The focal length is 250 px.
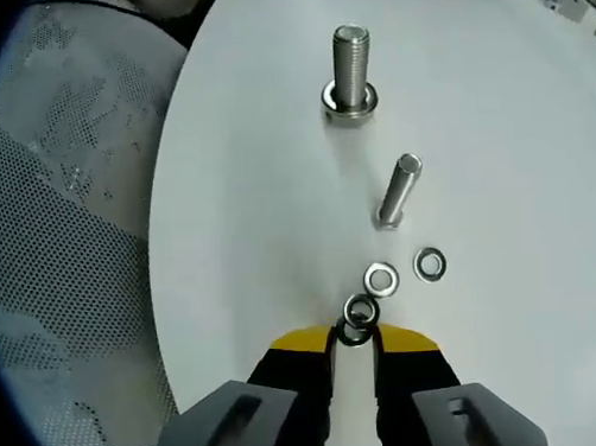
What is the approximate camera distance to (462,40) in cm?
17.8

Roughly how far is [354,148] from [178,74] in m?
0.25

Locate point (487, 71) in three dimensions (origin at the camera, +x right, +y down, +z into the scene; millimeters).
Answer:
(178, -152, 160)

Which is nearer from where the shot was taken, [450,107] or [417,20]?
[450,107]

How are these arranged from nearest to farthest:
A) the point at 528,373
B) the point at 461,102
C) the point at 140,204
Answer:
the point at 528,373 < the point at 461,102 < the point at 140,204

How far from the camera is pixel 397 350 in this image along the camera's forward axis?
8.0 centimetres

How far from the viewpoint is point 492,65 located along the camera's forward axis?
0.16 meters

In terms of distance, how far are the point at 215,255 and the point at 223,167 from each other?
0.198 feet

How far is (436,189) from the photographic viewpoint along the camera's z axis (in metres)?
0.14

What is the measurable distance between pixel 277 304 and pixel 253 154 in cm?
9.8

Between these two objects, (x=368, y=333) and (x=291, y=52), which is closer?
(x=368, y=333)

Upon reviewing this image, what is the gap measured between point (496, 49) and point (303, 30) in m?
0.23

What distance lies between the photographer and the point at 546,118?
13.5 cm

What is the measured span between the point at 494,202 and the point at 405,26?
0.704 feet

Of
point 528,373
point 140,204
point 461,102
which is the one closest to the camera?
point 528,373

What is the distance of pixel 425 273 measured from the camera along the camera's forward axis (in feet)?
0.41

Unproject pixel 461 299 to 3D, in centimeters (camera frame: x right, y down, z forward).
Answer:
(9.1, 4.5, 11.6)

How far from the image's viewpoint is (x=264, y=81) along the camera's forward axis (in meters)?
0.19

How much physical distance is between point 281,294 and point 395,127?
131 mm

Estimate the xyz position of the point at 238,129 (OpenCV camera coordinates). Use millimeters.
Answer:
(-47, -68, 176)

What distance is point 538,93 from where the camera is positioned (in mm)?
144

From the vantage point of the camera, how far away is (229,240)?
0.494 ft
